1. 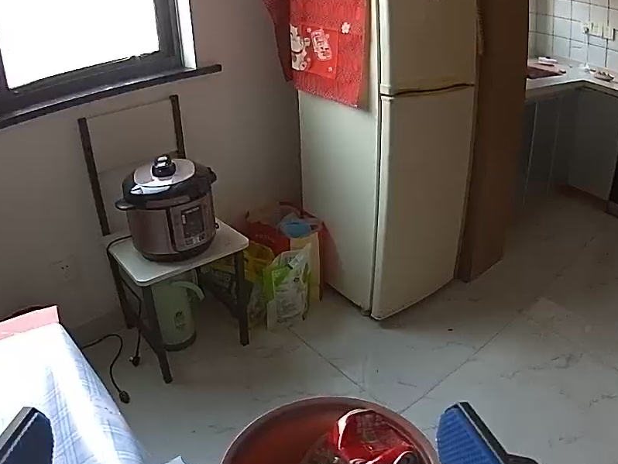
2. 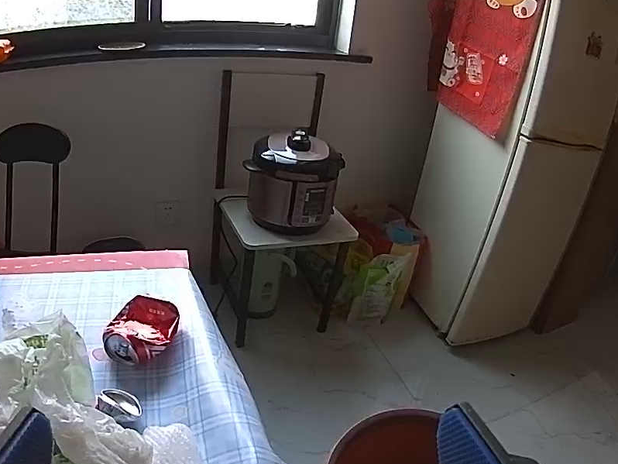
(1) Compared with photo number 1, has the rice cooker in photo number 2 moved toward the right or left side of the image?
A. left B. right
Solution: B
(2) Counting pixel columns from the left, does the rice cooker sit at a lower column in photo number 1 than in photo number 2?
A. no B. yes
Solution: B
